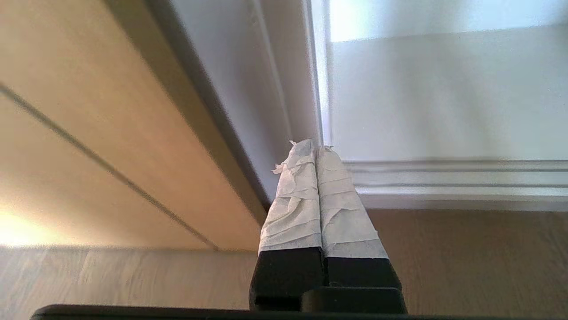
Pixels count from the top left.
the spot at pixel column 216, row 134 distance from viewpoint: 348 mm
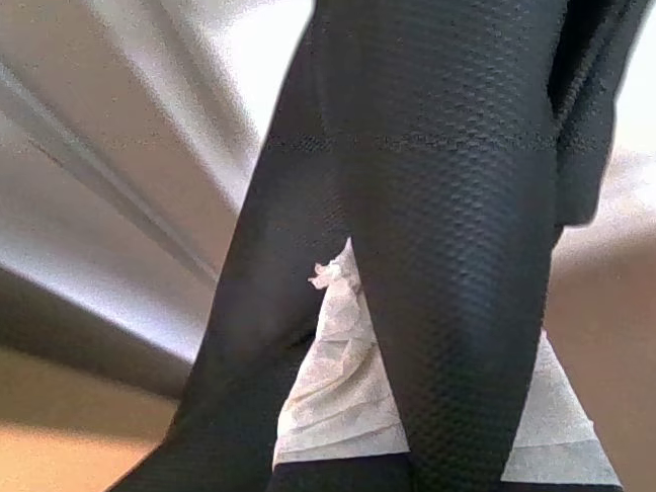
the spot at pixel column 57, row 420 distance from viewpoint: 368 mm
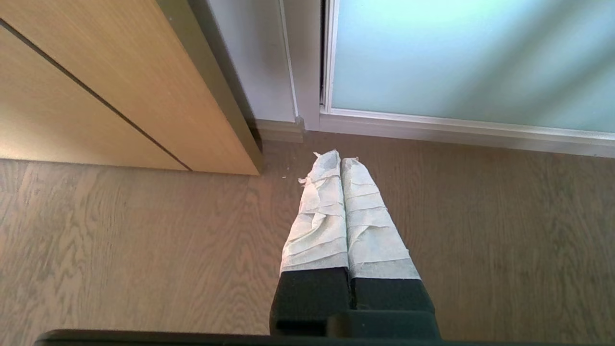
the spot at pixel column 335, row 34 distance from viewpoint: 444 mm
